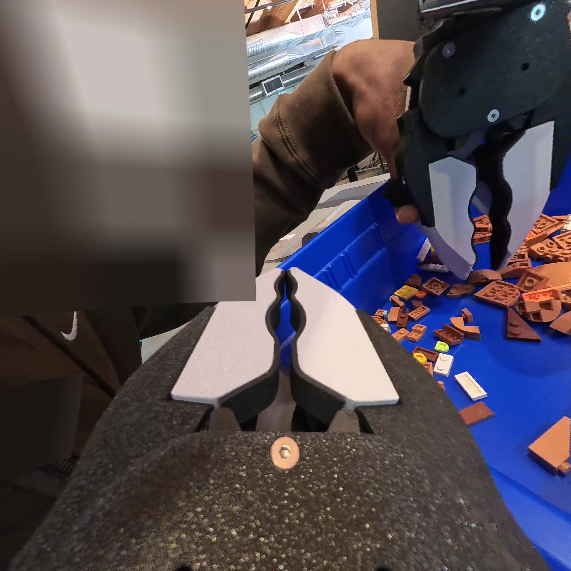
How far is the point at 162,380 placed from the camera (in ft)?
0.222

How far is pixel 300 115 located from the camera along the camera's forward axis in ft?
0.686

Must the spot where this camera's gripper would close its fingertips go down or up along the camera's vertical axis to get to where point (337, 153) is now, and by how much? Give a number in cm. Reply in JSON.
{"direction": "up", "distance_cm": 11.4}

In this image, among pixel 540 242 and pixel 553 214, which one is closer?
pixel 540 242

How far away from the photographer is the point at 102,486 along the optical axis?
48 millimetres

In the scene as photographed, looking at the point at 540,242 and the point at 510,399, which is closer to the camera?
the point at 510,399

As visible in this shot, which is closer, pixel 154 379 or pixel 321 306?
pixel 154 379

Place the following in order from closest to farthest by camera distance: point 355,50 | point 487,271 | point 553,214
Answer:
point 355,50 < point 487,271 < point 553,214

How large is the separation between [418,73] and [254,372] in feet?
0.575

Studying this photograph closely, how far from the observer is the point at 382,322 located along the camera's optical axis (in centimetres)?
21.9

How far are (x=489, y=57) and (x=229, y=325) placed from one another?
18.7 cm

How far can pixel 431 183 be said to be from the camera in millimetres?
153

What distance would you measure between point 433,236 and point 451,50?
0.100m

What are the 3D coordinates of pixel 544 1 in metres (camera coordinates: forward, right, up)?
(0.115, 0.124, 0.137)

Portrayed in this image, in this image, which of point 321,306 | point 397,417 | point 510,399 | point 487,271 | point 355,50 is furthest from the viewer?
point 487,271

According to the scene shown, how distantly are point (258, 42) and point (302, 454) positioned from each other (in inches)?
241.74

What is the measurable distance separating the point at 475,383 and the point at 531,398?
2.4 cm

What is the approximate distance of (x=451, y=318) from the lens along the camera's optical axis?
0.184 m

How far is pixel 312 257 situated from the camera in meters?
0.197

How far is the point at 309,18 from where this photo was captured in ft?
15.913

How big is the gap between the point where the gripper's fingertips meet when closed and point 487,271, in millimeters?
184

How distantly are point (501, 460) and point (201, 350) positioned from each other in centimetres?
15.1

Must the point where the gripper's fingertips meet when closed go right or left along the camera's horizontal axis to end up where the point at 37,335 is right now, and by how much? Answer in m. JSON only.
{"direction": "left", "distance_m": 0.174}

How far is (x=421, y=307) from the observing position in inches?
8.29

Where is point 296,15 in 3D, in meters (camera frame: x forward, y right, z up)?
(4.932, 0.236, 5.551)

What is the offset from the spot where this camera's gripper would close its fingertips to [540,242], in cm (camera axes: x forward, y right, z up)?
(5.7, 21.4, 2.7)

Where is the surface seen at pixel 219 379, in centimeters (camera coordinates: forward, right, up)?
(6.8, -1.9, -2.7)
